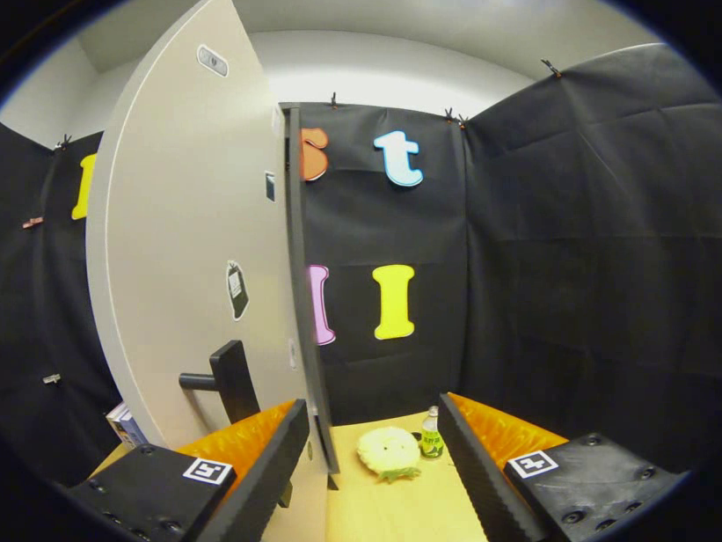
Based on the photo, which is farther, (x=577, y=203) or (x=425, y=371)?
(x=425, y=371)

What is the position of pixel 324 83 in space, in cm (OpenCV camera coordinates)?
(-15.1, -86.6, 91.9)

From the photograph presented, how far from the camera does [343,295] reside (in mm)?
950

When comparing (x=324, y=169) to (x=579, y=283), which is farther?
(x=324, y=169)

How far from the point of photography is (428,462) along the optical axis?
1.878 ft

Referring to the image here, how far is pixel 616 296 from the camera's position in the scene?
49.6cm

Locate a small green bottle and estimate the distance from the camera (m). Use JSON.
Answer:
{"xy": [431, 439], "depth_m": 0.568}

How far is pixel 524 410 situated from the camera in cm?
75.4

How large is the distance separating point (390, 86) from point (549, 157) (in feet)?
2.381

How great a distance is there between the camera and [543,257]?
0.717 meters

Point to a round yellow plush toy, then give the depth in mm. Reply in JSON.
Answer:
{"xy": [389, 454], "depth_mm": 561}

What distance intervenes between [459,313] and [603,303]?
21.79 inches

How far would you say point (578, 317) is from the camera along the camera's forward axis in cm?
60.8

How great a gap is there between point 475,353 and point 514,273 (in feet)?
1.272

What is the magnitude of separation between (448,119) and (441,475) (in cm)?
136.5

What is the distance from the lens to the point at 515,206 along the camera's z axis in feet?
2.613

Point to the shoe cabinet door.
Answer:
[186,241]

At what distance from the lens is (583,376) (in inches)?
22.41

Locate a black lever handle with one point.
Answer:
(228, 382)

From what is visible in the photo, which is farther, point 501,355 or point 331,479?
point 501,355

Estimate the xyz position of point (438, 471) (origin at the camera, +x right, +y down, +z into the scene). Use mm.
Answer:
(187, 565, 528)
